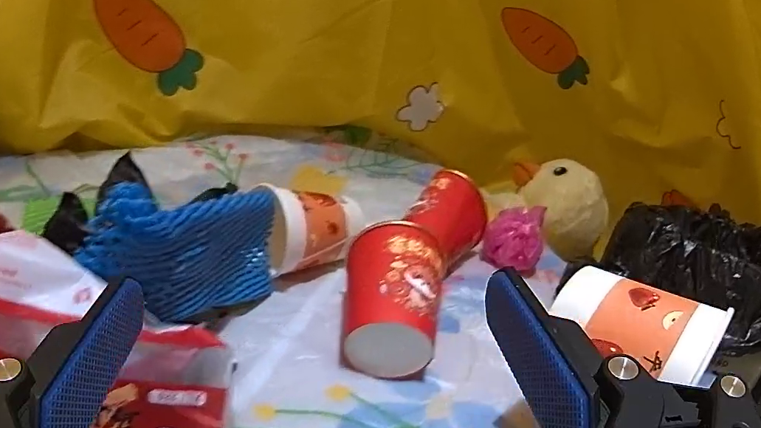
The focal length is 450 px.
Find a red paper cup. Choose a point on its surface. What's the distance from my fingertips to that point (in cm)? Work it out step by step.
Where the fingertips would meet: pixel (313, 273), depth: about 13.1 cm
Red paper cup: pixel (396, 260), depth: about 26.4 cm
Forward = object depth - fingertip depth = 26.4 - 13.1 = 13.3 cm
Right of the fingertips: about 4.9 cm
Down from the fingertips: about 2.8 cm
Total distance = sqrt(forward^2 + right^2 + down^2) = sqrt(13.3^2 + 4.9^2 + 2.8^2) = 14.4 cm
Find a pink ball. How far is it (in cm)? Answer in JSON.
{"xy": [514, 243], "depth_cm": 35.5}
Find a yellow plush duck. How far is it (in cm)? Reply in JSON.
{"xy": [564, 187], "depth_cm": 51.5}
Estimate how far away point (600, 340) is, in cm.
14.8
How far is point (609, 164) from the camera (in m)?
0.60
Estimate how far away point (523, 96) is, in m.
0.65
